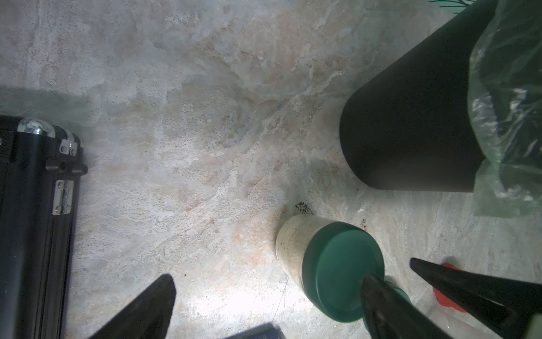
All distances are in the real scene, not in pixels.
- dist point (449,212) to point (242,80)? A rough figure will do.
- ~46 centimeters
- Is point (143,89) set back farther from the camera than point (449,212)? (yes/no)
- no
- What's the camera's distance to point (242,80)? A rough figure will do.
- 28 centimeters or so.
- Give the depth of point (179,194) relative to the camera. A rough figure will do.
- 25 centimeters, roughly.
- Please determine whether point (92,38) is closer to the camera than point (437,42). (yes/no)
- no
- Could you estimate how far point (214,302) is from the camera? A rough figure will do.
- I'd say 25 centimeters.
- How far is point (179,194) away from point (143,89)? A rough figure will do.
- Roughly 13 centimeters.
